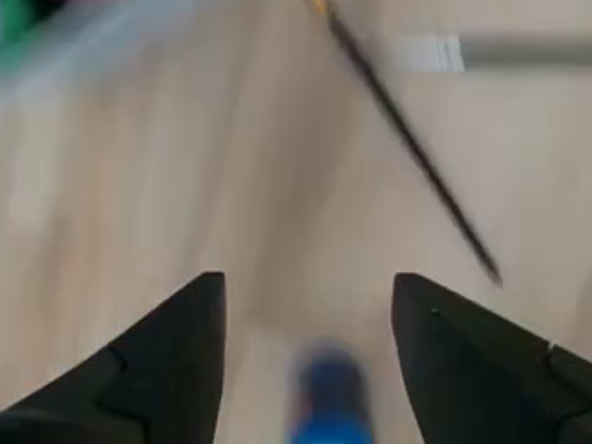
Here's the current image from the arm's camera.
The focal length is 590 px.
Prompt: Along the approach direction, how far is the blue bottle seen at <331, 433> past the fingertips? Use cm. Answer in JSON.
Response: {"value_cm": 5.9}

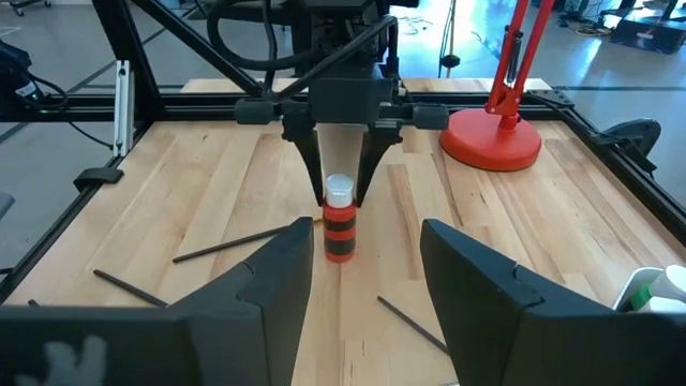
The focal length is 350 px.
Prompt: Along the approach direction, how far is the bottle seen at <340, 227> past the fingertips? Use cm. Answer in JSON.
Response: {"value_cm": 21.0}

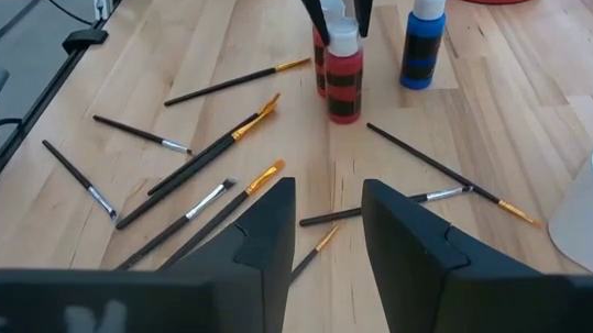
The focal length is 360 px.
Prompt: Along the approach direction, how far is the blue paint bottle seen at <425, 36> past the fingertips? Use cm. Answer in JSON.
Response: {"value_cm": 24.8}

